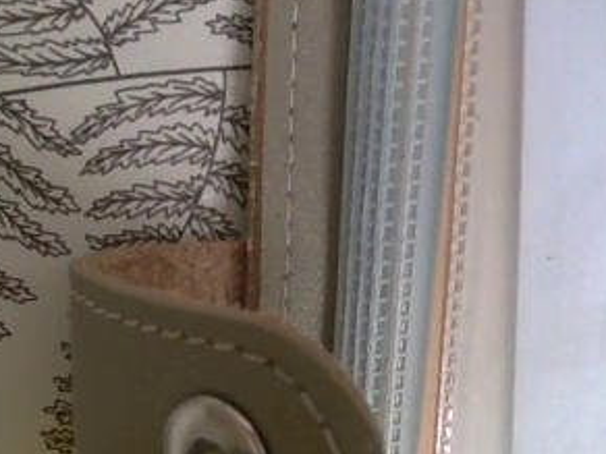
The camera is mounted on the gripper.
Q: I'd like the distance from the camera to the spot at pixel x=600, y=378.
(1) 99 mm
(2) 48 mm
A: (1)
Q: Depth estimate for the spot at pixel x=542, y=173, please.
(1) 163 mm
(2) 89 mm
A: (2)
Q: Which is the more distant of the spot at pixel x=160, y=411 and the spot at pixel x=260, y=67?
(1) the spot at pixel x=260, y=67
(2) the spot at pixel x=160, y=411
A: (1)
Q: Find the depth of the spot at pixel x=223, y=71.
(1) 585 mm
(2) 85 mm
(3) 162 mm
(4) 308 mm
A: (2)
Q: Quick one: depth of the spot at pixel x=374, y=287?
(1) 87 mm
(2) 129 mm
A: (1)
